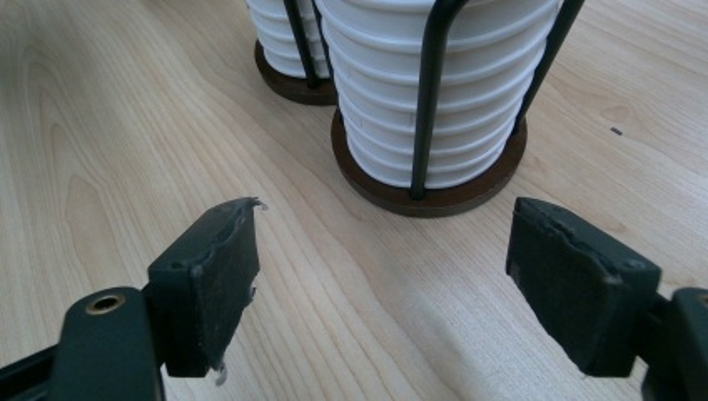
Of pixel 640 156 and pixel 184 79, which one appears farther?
pixel 184 79

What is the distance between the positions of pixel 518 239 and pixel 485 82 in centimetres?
6.0

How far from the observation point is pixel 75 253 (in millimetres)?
208

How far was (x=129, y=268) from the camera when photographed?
199 millimetres

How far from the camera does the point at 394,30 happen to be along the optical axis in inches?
4.29

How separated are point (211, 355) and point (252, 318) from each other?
112mm

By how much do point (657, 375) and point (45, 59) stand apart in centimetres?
42.3

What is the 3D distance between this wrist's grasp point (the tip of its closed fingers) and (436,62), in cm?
4.9

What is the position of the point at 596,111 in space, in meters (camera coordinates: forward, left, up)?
(0.208, -0.140, 0.051)

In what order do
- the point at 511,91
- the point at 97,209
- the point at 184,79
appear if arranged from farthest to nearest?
the point at 184,79, the point at 97,209, the point at 511,91

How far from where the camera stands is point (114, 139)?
0.248 metres

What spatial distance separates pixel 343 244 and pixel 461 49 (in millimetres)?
111

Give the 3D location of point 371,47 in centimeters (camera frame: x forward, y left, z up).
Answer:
(11.8, -0.6, 4.9)

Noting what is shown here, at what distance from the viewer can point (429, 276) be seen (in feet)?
0.572

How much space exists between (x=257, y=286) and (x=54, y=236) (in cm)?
13.7

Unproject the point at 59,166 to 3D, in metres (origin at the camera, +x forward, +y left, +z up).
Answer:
(0.243, 0.198, 0.023)

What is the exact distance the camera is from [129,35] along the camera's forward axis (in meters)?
0.306

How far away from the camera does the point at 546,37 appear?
13.7 cm

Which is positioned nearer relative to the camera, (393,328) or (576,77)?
(393,328)

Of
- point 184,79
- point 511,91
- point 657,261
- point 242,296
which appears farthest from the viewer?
point 184,79

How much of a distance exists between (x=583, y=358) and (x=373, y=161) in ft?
0.405

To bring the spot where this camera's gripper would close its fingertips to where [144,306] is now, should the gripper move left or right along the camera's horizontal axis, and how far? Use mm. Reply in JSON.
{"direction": "left", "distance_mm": 45}

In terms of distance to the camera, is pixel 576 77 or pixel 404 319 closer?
pixel 404 319

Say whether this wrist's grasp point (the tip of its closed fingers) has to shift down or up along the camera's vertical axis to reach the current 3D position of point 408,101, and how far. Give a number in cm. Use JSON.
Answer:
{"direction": "up", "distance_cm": 4.3}

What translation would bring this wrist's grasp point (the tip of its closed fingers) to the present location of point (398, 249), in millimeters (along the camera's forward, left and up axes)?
(71, -14, -18)

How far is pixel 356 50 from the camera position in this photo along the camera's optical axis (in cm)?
12.6

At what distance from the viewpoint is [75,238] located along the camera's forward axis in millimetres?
213
